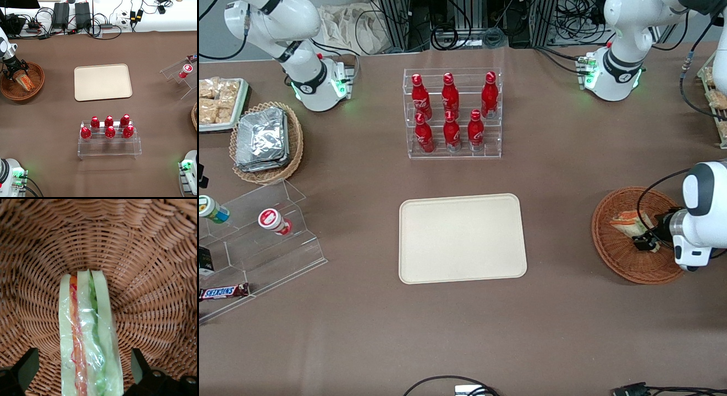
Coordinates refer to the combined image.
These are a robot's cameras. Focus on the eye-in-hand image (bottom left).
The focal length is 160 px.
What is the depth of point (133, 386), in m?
0.086
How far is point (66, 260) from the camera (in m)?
0.178
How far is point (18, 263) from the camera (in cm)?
18.7
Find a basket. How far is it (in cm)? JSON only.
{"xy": [162, 280], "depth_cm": 17.4}
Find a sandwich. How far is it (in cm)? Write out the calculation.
Location: (88, 339)
Edge pixels: (60, 334), (116, 332)
Size in pixels = sqrt((116 - 60)^2 + (334 - 332)^2) = 56 px
Real size ≈ 5.2 cm
Distance = focal length * real size / size in pixels = 160 * 5.2 / 56 = 14.9 cm
